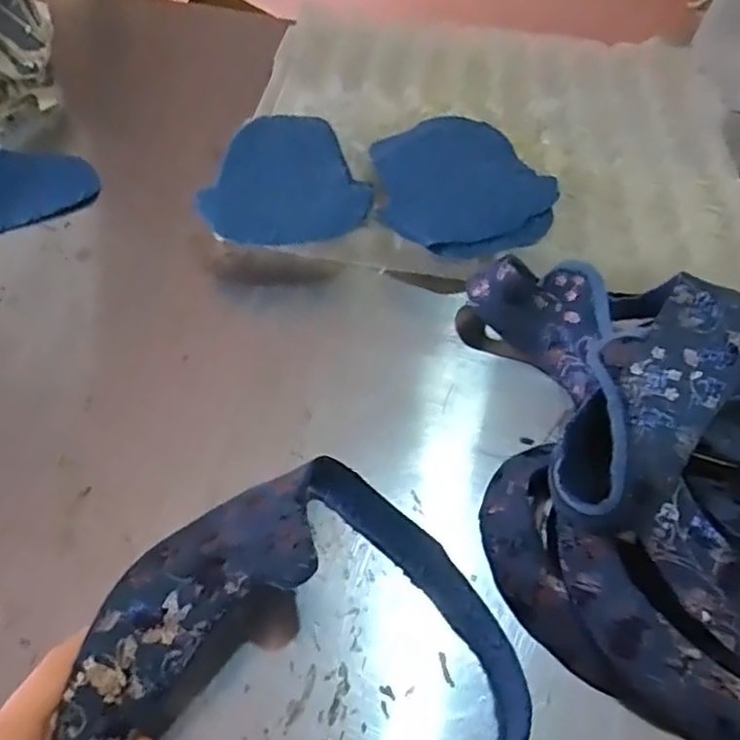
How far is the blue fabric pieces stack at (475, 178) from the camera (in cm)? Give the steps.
Endpoints: (376, 187), (558, 187)
Actual size ≈ 15.3 cm
Apparent size = 558 - 376 = 182 px
Focal length ≈ 640 px
Depth = focal length · actual size / apparent size = 640 · 15.3 / 182 = 53.8 cm
